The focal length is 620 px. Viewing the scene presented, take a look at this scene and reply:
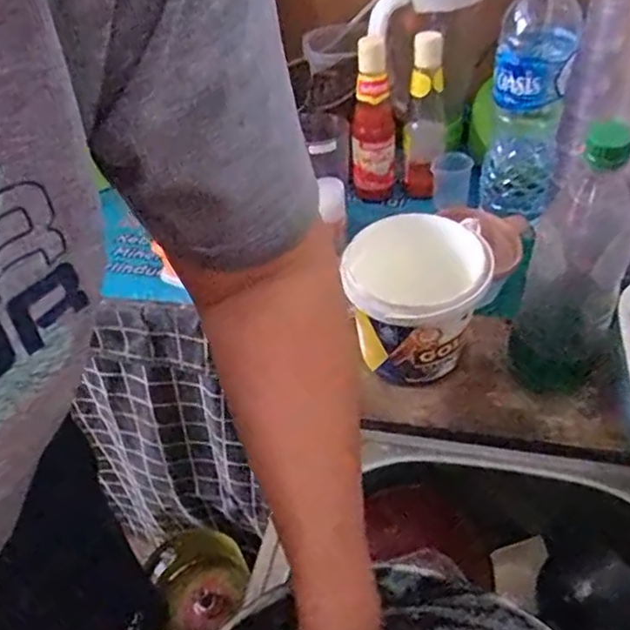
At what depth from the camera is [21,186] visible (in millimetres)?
220

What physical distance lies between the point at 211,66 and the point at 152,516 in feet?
3.031

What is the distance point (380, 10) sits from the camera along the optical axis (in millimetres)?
848

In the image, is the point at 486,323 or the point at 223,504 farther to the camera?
the point at 223,504

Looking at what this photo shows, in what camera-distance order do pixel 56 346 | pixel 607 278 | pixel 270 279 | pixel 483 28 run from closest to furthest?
pixel 56 346
pixel 270 279
pixel 607 278
pixel 483 28

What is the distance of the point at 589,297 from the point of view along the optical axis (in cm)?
51.4

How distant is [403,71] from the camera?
0.897 metres

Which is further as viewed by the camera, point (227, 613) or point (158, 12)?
point (227, 613)

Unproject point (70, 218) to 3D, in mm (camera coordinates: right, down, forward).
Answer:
(-94, -37, 238)

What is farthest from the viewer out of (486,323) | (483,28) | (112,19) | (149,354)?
(483,28)

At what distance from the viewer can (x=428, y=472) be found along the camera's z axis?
0.601 metres

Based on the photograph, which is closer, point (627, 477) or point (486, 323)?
point (627, 477)

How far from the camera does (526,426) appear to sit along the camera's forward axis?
58.2cm

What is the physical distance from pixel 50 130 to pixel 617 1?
1.759 feet

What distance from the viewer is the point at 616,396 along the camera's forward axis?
1.776 ft

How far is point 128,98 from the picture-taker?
0.248 m

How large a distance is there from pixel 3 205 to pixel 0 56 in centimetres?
4.9

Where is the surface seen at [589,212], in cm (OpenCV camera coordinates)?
(20.6, -7.6, 46.9)

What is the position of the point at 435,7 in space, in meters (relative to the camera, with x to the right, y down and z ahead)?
(0.177, -0.451, 0.927)

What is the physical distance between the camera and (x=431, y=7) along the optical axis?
92.6 cm

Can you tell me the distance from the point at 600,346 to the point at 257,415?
0.320 m

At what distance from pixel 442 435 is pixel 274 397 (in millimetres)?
266

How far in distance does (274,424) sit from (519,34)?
538 millimetres
